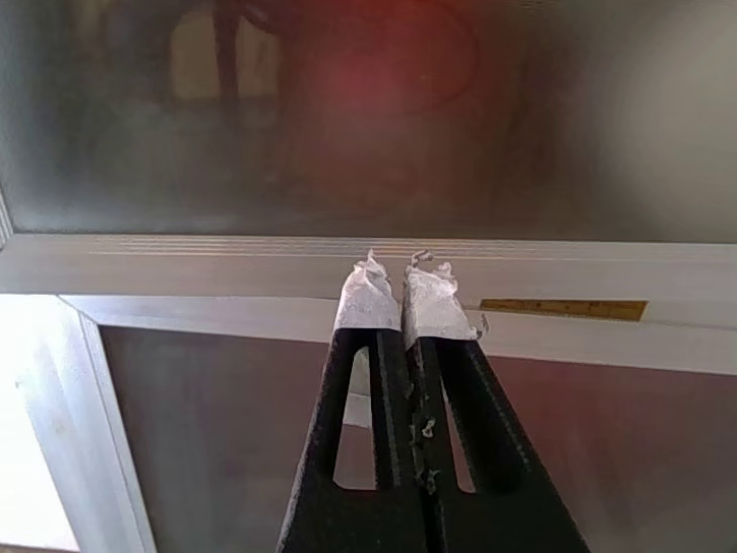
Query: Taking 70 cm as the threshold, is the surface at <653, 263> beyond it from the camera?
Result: no
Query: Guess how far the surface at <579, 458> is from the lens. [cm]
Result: About 43.9 cm.
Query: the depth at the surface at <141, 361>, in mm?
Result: The surface at <141, 361> sits about 409 mm away.
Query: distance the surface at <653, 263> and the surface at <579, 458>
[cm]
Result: Roughly 15.4 cm.
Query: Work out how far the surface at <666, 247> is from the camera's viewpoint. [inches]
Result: 14.1 in, roughly.
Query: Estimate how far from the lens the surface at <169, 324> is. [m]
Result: I'd estimate 0.387 m.
